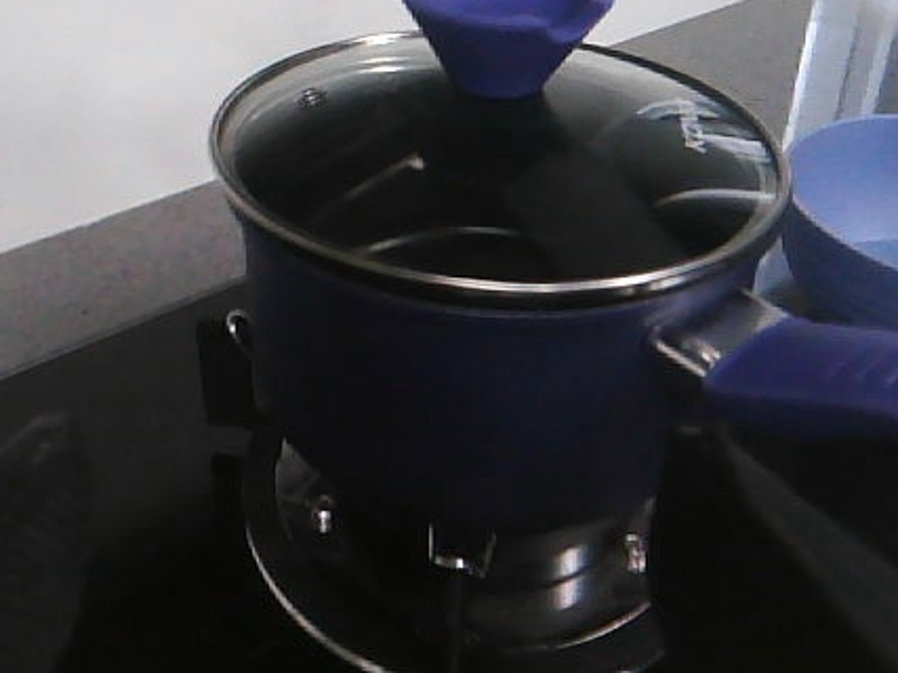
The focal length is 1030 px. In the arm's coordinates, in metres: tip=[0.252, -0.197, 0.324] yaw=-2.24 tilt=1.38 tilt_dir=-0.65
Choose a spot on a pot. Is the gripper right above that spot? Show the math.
Pot: at (507, 219)
Going straight down, the gripper lands: below the image
Error right in the image: about 0.032 m
Error up in the image: about 0.136 m
Image right, in the arm's axes = (cos(yaw), sin(yaw)) = (cos(-2.24), sin(-2.24)) = (-0.620, -0.784)
Image up, in the arm's axes = (-sin(yaw), cos(yaw)) = (0.784, -0.620)
Move = error right * image right + error up * image up = 0.032 * (-0.620, -0.784) + 0.136 * (0.784, -0.620) = (0.087, -0.109) m
Goal = tip + move = (0.252, -0.197) + (0.087, -0.109) = (0.339, -0.306) m
Length of the move = sqrt(0.087^2 + (-0.109)^2) = 0.139 m
Lined up (within 0.02 m)? 0.139 >= 0.02, so no
